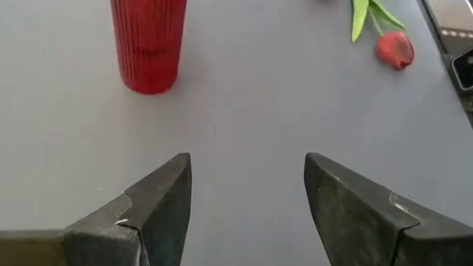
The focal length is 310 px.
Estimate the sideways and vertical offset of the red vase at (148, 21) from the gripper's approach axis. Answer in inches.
You'd move 2.2 inches left and 1.7 inches up.

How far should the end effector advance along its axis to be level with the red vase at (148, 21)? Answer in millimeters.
Something like 111 millimeters.

